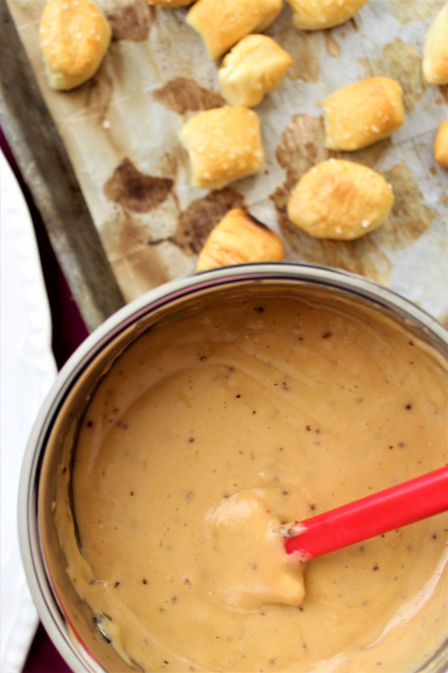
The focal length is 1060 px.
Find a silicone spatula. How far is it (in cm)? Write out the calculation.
Pixel: (370, 515)
Opposite edges: (286, 549), (447, 486)
Apparent size = √((447 − 286)² + (549 − 486)²) = 173 px
True size ≈ 6.5 cm
Distance = focal length × true size / apparent size = 1060 × 6.5 / 173 = 39.8 cm
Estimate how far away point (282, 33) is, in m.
0.51
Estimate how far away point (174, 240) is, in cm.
50.3
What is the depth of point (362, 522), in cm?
39.9
